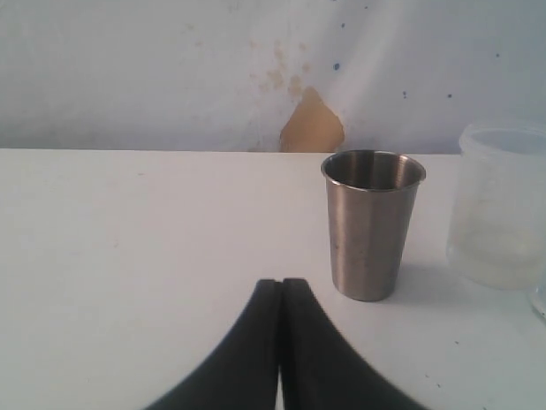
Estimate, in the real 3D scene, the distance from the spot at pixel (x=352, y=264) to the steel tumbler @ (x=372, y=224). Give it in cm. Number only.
5.1
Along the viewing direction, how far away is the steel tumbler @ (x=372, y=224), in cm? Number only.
35.1
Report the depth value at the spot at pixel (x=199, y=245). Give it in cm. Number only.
48.6
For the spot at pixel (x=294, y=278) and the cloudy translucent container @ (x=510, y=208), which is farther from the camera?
spot at pixel (x=294, y=278)
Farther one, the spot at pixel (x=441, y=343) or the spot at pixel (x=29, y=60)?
spot at pixel (x=29, y=60)
